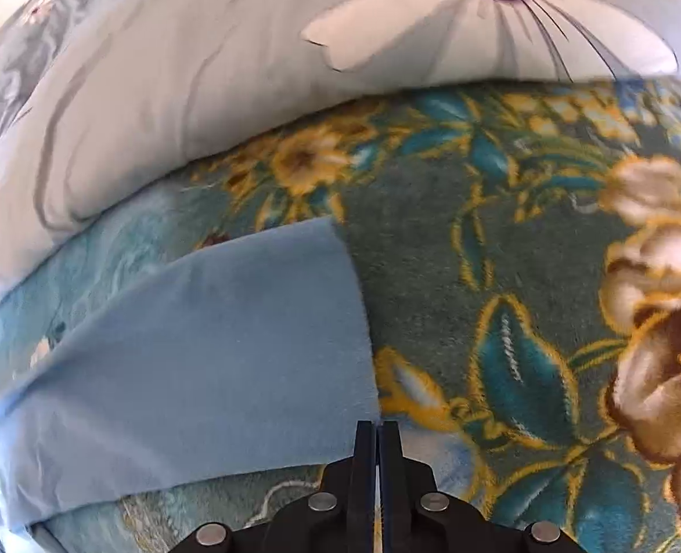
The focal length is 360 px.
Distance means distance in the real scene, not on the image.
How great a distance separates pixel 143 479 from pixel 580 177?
279 mm

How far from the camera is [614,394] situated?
0.336 ft

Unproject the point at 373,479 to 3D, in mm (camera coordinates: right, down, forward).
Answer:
(8, 51, 80)

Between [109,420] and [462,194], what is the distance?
22.8 centimetres

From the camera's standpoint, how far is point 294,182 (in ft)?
0.579

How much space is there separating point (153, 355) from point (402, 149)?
0.159 m

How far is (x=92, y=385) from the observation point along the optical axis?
17.3 centimetres

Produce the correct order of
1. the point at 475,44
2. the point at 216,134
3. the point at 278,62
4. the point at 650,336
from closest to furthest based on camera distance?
the point at 650,336, the point at 475,44, the point at 278,62, the point at 216,134

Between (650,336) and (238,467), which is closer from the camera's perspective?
(650,336)

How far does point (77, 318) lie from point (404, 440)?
0.841 ft

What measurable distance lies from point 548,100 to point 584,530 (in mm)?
201

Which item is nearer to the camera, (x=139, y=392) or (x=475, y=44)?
(x=475, y=44)

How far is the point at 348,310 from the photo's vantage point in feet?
0.472

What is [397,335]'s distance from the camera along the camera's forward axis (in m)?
0.139

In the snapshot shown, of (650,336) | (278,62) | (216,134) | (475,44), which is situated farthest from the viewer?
(216,134)

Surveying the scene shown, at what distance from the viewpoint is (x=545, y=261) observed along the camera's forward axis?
127 millimetres

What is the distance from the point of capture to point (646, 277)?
109 mm

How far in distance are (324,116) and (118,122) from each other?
13.9 cm

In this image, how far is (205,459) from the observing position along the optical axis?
0.151 meters

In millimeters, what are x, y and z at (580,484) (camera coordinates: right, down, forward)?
(93, 77, 97)

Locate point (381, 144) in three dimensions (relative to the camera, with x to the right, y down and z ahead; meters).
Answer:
(0.018, -0.065, 0.165)

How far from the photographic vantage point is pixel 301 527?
0.200ft

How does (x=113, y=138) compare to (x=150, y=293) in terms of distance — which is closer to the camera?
(x=150, y=293)
